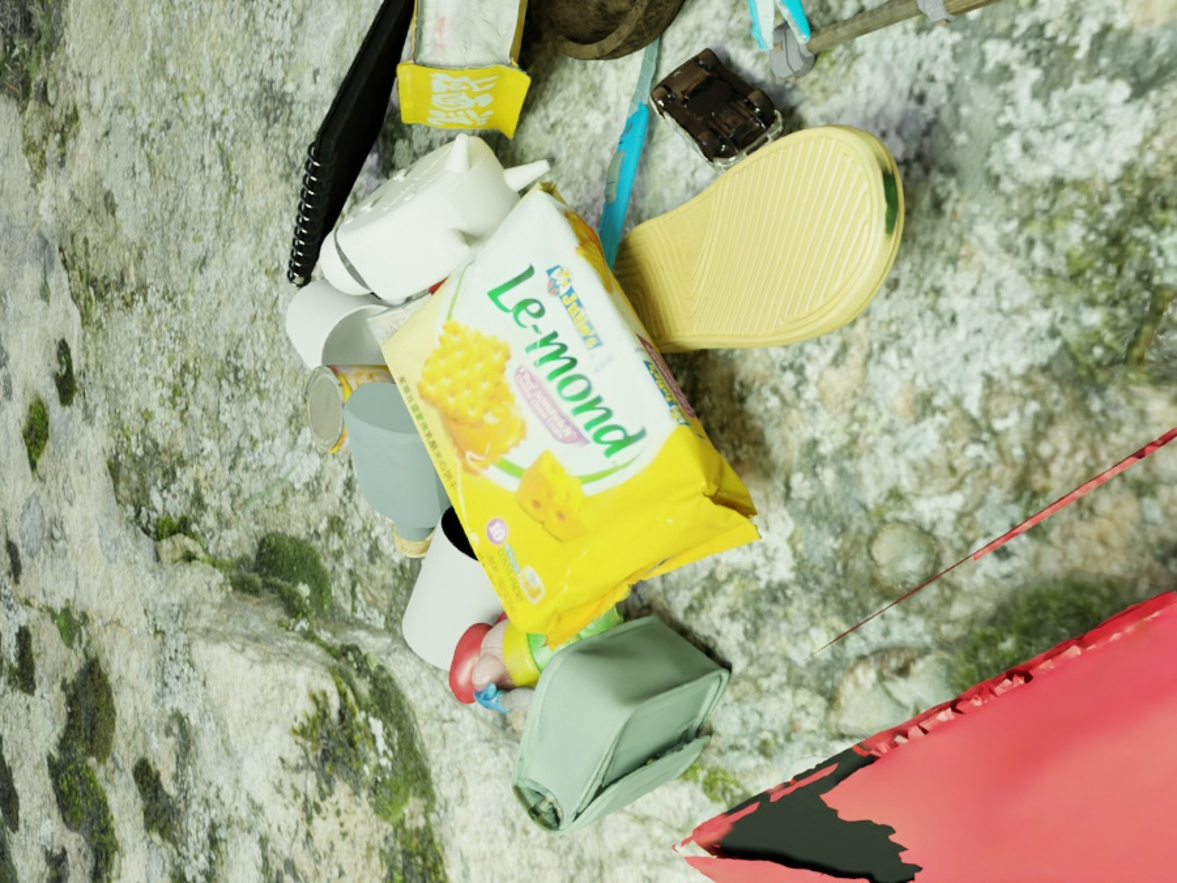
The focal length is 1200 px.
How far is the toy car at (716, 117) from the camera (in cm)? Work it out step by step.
Edge pixels: (676, 68), (759, 147)
Real size ≈ 6.7 cm
Apparent size = √((759 − 676)² + (147 − 68)²) = 115 px
Depth = focal length × real size ÷ apparent size = 1200 × 6.7 ÷ 115 = 69.9 cm
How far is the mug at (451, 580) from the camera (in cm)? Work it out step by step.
Edge pixels: (463, 530), (411, 650)
Real size ≈ 9.6 cm
Apparent size = √((463 − 411)² + (650 − 530)²) = 131 px
Depth = focal length × real size ÷ apparent size = 1200 × 9.6 ÷ 131 = 87.9 cm
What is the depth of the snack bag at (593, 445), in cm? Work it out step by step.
Edge pixels: (530, 190), (723, 552)
Real size ≈ 24.1 cm
Apparent size = √((723 − 530)² + (552 − 190)²) = 410 px
Depth = focal length × real size ÷ apparent size = 1200 × 24.1 ÷ 410 = 70.5 cm
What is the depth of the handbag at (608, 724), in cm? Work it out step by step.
Edge pixels: (516, 794), (728, 671)
Real size ≈ 14.8 cm
Apparent size = √((728 − 516)² + (794 − 671)²) = 245 px
Depth = focal length × real size ÷ apparent size = 1200 × 14.8 ÷ 245 = 72.5 cm
